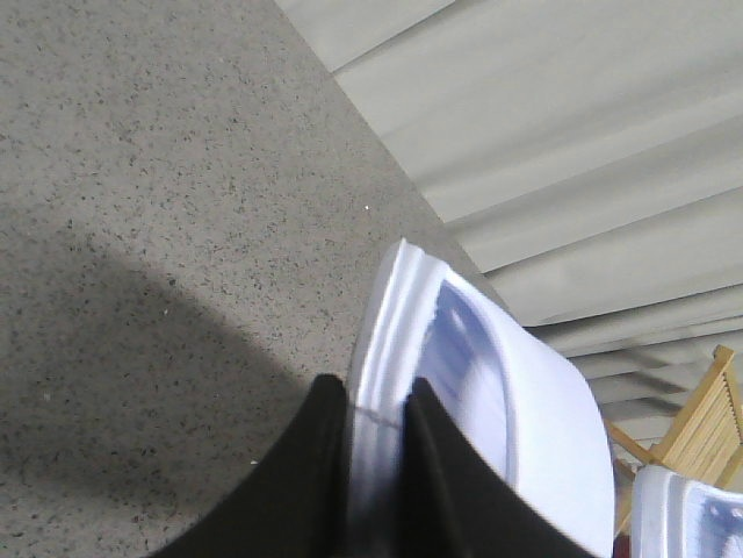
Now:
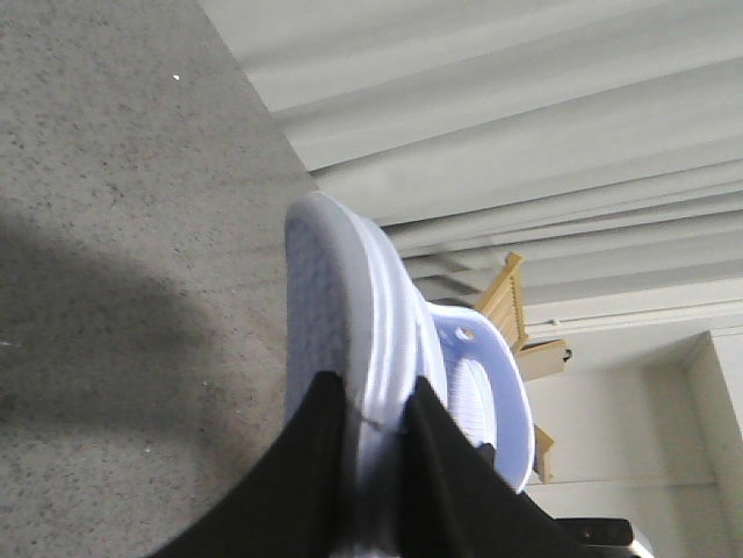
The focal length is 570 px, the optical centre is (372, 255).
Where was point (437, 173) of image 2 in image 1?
[620, 265]
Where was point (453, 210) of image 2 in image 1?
[643, 302]
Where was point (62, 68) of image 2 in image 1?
[284, 217]
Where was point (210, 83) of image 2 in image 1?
[394, 207]
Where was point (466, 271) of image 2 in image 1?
[665, 367]
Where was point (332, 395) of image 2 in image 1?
on the gripper
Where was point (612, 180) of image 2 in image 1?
out of view
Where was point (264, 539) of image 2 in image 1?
on the gripper
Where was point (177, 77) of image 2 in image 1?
[367, 207]
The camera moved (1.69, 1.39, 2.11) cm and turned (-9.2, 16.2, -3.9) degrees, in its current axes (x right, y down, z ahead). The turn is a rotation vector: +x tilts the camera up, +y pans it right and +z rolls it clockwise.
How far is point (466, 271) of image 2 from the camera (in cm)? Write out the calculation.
In image 1: (665, 367)
Lens distortion: small
Without the rotation = (665, 367) rotated by (9.2, -16.2, 3.9) degrees = (475, 280)
Disparity in x = 475 - 466 = 9 px, too small to triangulate
Estimated depth ≈ 114.9 cm
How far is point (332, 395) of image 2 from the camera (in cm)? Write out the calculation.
In image 1: it moves with the camera, so can't triangulate
Estimated depth ≈ 10.1 cm
